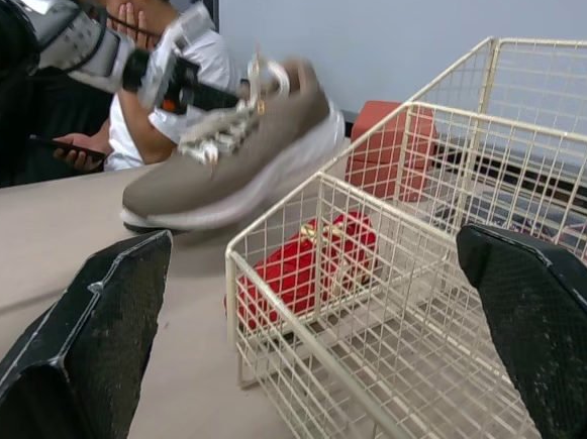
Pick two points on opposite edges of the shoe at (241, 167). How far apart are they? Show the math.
True size ≈ 9.0 cm
Opposite edges: (199, 125), (269, 195)
Size in pixels = √((269 - 199)² + (195 - 125)²) = 99 px
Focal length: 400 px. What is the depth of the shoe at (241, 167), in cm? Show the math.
Distance = focal length × true size / size in pixels = 400 × 9.0 / 99 = 36.4 cm
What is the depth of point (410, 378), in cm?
26.4
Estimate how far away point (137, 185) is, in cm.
35.1
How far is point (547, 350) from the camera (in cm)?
6.8
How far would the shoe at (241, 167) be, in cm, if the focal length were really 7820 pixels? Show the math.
Distance = focal length × true size / size in pixels = 7820 × 9.0 / 99 = 710.9 cm
